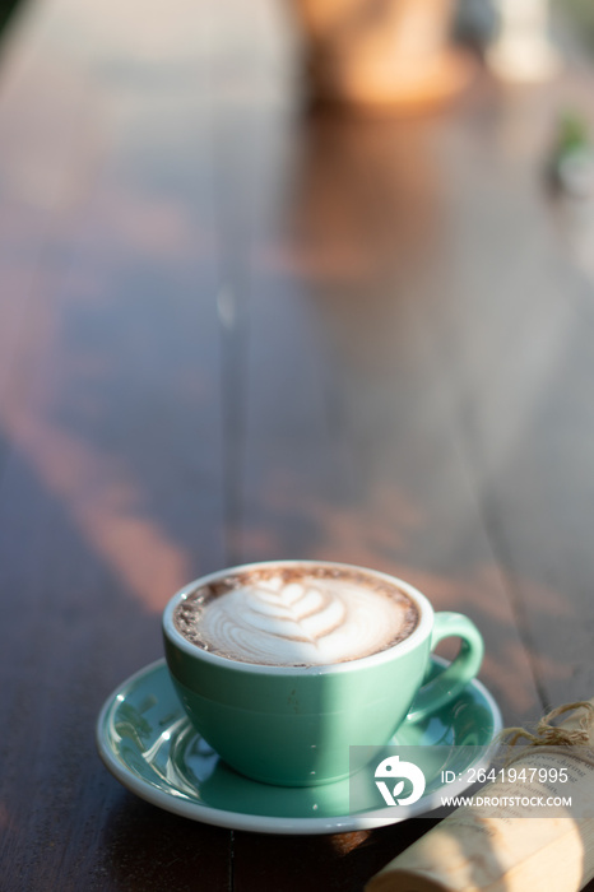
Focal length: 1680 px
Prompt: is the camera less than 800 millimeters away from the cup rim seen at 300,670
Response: yes

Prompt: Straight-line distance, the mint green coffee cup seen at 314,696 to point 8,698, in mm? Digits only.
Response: 178

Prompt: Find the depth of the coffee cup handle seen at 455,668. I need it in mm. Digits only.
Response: 678

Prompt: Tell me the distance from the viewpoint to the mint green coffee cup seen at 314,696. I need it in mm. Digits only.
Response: 606

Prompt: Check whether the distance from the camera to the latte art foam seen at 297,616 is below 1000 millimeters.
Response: yes

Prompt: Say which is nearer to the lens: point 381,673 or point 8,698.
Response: point 381,673

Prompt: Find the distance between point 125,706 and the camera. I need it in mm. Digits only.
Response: 672

